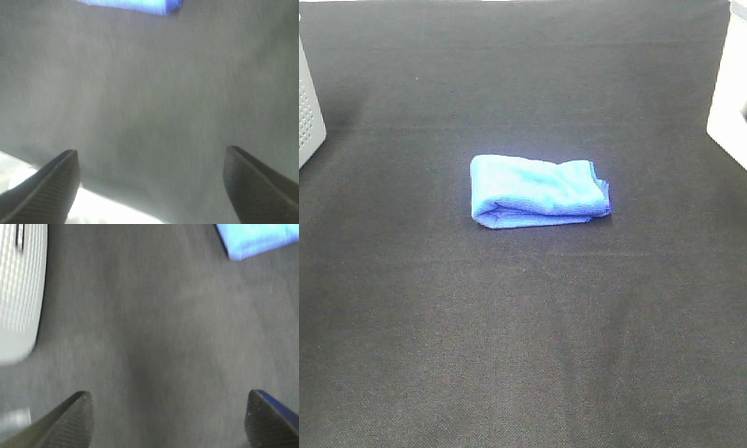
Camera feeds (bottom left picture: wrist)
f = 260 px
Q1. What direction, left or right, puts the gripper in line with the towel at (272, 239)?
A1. right

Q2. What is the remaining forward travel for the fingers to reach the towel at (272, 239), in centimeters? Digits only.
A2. 37.1

